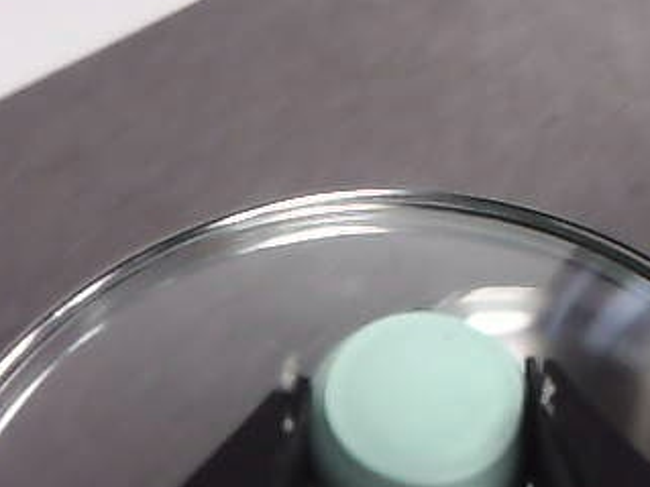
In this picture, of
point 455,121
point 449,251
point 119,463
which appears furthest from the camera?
point 455,121

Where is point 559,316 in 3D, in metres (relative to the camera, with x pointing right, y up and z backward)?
(0.048, -0.015, -0.187)

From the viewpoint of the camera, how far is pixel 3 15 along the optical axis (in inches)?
23.97

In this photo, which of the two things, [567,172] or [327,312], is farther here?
[567,172]

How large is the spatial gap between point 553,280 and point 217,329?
0.227ft

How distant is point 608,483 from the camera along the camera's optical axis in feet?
0.290

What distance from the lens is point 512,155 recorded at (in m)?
0.571

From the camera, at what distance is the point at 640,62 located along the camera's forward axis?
2.068 ft

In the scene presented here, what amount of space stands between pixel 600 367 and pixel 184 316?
0.271ft

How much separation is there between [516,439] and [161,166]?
1.603 ft

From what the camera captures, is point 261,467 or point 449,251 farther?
point 449,251

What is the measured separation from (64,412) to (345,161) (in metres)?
0.411

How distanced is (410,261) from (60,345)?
0.070 metres

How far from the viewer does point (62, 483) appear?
0.171m

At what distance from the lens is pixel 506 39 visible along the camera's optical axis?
65.7 centimetres

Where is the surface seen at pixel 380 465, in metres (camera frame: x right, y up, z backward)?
(0.007, -0.026, -0.110)

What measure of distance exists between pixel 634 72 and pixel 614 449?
57.8 centimetres

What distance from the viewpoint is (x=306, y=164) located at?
22.59 inches

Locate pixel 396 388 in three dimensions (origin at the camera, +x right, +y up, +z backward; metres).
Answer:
(0.009, -0.018, -0.118)

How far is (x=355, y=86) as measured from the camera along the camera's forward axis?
62.6 cm

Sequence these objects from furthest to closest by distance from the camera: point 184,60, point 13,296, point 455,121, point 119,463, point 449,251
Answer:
point 184,60
point 455,121
point 13,296
point 449,251
point 119,463

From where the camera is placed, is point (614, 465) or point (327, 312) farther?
point (327, 312)

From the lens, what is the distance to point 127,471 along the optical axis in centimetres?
17.5
